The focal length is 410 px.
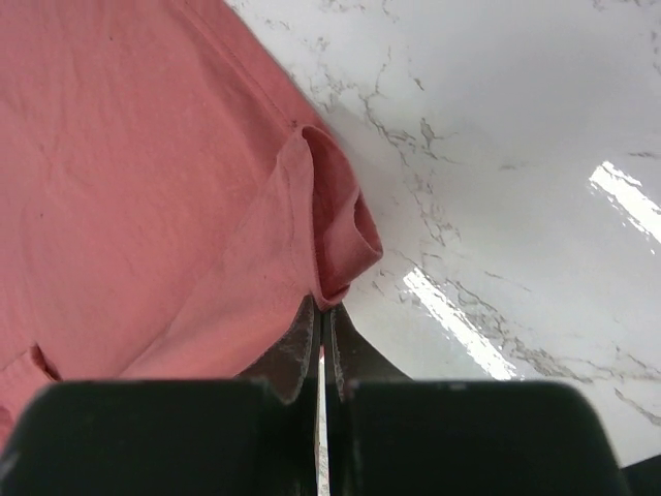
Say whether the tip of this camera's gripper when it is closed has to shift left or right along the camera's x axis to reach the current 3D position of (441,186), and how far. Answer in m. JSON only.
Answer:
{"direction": "right", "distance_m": 0.055}

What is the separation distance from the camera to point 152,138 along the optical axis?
262 mm

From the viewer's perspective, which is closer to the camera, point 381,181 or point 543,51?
point 543,51

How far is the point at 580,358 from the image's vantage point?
179 mm

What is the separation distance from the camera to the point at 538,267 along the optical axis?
0.584 feet

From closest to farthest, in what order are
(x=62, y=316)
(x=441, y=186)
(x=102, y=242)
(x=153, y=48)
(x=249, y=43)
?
(x=441, y=186) → (x=249, y=43) → (x=153, y=48) → (x=102, y=242) → (x=62, y=316)

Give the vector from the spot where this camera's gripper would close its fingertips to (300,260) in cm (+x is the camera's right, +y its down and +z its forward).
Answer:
(-1.0, -1.6, 1.4)

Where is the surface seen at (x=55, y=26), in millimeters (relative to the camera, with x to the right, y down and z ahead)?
(-194, -158, 283)

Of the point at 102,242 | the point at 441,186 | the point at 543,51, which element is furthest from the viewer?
the point at 102,242

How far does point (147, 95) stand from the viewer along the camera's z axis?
254 mm

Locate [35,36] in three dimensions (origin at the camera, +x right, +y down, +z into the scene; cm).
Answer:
(-21.8, -15.8, 29.7)

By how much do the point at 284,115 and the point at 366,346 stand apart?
6.08 inches

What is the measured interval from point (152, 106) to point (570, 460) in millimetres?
280

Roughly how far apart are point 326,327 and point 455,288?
4.21 inches

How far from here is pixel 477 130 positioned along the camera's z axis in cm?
17.6

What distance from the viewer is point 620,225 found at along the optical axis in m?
0.160

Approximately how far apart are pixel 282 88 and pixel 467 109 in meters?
0.096

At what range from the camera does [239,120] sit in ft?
0.735

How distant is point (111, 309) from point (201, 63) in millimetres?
220

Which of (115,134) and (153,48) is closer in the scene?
(153,48)

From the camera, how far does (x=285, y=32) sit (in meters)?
0.207

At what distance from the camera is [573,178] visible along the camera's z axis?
163 millimetres

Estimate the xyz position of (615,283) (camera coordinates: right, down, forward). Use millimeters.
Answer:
(119, 14, 166)

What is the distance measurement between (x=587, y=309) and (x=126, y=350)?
0.333 metres

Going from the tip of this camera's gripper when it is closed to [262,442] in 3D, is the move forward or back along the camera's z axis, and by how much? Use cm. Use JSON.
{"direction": "back", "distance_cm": 11.2}

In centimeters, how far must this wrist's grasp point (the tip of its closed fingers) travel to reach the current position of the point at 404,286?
7.4

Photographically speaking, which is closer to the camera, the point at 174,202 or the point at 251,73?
the point at 251,73
